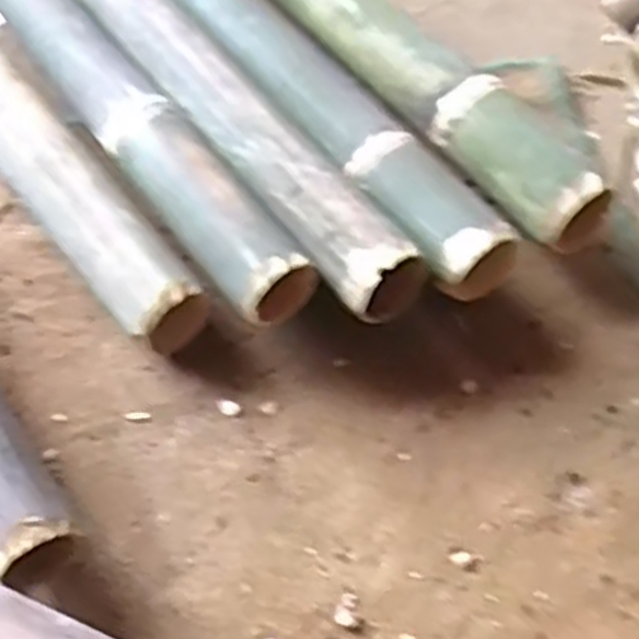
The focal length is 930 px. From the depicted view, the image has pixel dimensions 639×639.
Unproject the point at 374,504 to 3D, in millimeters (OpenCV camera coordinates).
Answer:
(37, 125, 630)

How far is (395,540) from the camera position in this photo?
617 mm

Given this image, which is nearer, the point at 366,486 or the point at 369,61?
the point at 366,486

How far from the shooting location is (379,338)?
2.270 ft

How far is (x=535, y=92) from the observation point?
0.827 metres

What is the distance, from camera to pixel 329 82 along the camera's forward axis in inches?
31.08

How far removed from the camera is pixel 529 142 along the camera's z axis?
692mm

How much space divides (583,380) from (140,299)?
324mm

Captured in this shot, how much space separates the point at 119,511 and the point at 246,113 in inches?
12.22

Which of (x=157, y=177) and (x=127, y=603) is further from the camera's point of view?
(x=157, y=177)

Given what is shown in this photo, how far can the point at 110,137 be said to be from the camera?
706 mm

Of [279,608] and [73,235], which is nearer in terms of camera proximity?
[279,608]

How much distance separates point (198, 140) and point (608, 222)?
323mm

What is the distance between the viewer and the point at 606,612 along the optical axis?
1.949ft

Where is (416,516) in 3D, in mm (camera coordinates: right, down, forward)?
(65, 132, 626)

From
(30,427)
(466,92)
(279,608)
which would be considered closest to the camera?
(279,608)

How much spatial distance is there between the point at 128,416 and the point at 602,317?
0.358 m

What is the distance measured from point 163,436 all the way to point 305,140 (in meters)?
0.244

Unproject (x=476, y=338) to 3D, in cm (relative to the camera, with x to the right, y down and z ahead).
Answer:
(11.6, 1.4, 69.6)

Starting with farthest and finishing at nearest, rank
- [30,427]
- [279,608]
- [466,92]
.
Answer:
[466,92] → [30,427] → [279,608]

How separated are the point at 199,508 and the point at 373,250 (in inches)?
8.27

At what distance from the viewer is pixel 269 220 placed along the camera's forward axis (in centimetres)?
66.9

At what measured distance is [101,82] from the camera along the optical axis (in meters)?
0.717
